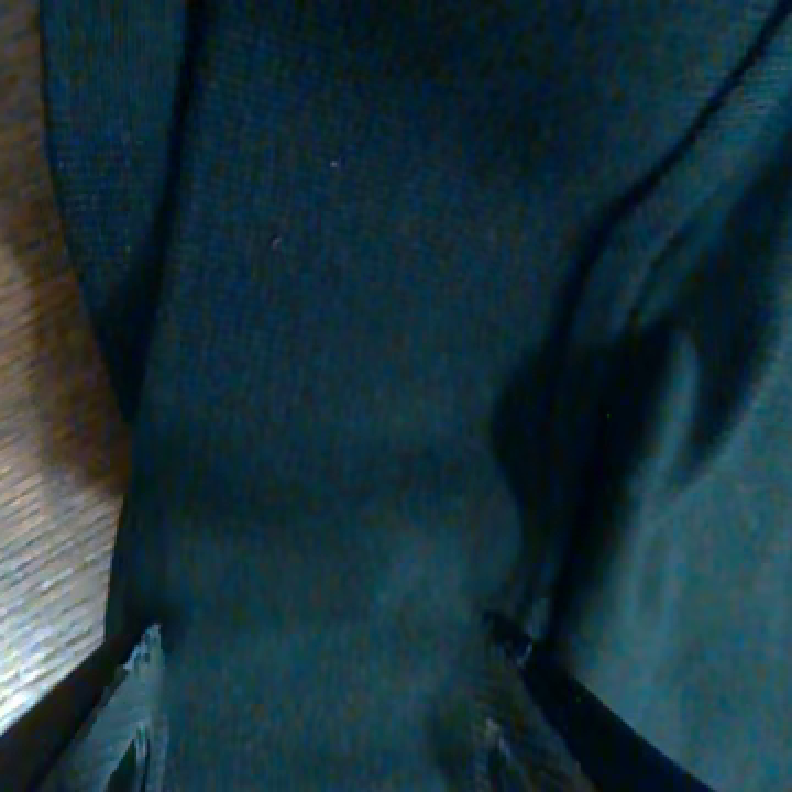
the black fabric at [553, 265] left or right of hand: right
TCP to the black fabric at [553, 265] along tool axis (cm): 3.6
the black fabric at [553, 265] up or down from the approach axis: up
